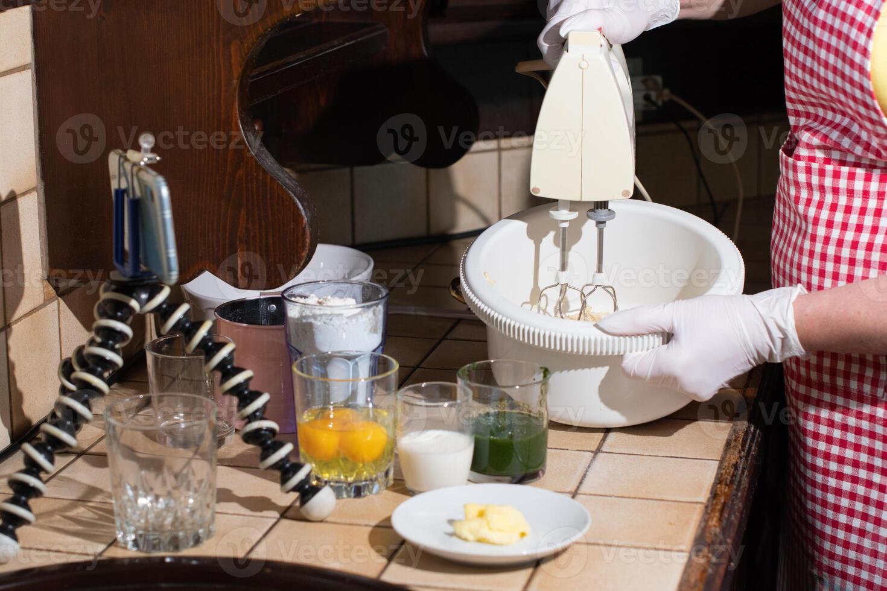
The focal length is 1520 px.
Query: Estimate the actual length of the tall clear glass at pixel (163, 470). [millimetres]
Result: 106 mm.
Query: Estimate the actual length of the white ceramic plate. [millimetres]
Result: 136 mm.
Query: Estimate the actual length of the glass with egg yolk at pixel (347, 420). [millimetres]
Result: 104 mm.
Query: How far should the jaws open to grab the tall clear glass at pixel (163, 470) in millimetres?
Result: 70 mm.
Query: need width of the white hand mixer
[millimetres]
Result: 77 mm.
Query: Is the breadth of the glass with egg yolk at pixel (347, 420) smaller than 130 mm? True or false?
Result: True.
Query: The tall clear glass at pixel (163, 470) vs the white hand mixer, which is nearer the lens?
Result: The tall clear glass.
